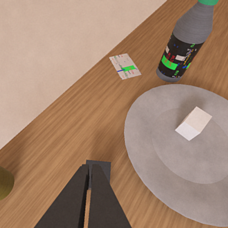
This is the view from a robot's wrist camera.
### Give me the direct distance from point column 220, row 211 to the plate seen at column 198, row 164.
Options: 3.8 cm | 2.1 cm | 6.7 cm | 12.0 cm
6.7 cm

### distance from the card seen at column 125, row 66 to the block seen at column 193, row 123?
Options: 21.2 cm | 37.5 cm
21.2 cm

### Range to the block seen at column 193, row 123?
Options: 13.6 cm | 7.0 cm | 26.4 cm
26.4 cm

